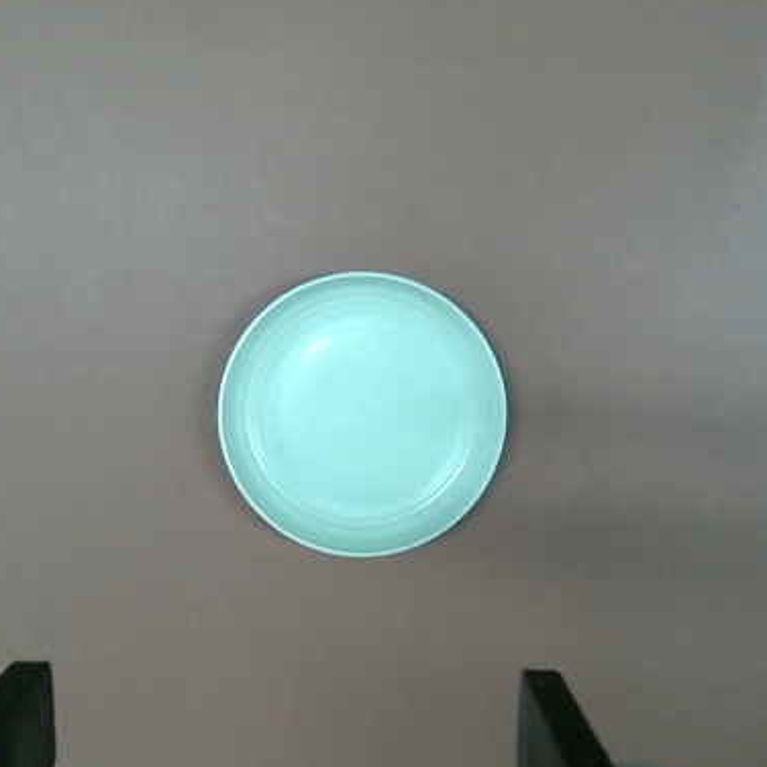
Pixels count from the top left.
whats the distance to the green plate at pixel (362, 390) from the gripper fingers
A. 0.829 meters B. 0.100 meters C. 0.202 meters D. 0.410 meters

D

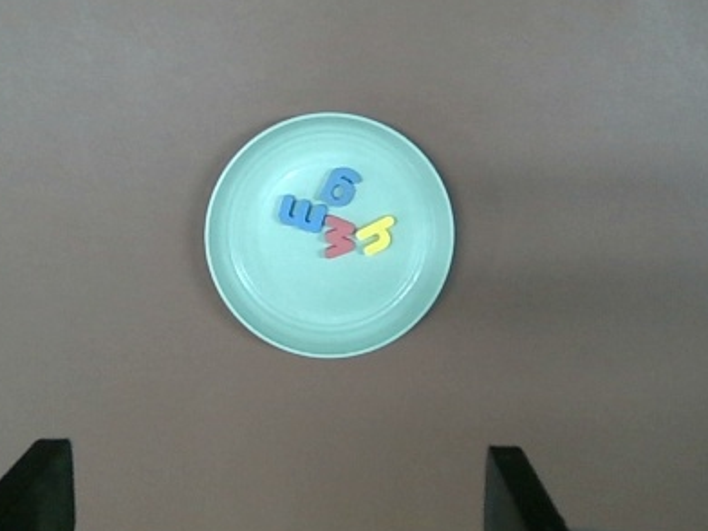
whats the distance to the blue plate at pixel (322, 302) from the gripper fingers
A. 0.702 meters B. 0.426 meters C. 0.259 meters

B

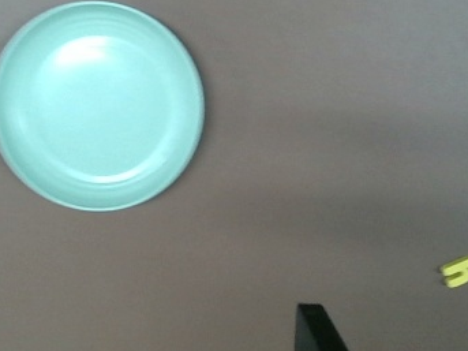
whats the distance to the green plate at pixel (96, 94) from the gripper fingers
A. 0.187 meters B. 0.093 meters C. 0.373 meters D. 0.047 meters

C

